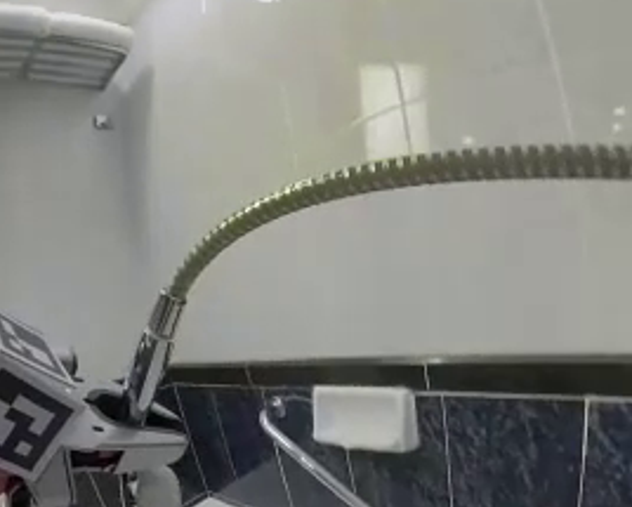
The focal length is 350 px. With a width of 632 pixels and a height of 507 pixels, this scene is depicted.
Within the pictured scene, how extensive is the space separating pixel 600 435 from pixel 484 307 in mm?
261

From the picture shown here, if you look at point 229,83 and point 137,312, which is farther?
point 137,312

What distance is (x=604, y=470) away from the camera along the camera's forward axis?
34.6 centimetres

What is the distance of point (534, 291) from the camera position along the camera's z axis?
445 mm

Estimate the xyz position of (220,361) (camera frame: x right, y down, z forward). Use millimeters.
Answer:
(-261, 275, 919)

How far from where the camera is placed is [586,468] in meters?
0.36

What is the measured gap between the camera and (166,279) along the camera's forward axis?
1064 millimetres

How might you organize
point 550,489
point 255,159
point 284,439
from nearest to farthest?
point 550,489, point 284,439, point 255,159

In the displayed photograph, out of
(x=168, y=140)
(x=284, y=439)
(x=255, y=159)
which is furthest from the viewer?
(x=168, y=140)

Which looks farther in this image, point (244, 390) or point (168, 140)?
point (168, 140)

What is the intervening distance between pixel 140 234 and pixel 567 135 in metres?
1.14

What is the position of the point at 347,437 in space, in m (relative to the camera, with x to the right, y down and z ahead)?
(0.054, 0.345, 0.612)

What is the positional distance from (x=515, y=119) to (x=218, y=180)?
2.102ft

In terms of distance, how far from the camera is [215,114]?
88.1cm

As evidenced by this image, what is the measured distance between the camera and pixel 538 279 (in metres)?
0.44

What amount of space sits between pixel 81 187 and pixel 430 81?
1.01 m

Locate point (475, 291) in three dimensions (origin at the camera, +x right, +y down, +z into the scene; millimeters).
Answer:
(235, 46, 501)

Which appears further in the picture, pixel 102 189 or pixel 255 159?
pixel 102 189

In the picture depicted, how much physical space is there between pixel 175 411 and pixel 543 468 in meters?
1.09

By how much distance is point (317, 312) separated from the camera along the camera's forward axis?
27.38 inches

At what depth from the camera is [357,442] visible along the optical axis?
59.1 centimetres

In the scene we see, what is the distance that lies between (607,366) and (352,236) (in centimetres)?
45.5

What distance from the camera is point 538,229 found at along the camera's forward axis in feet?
1.46
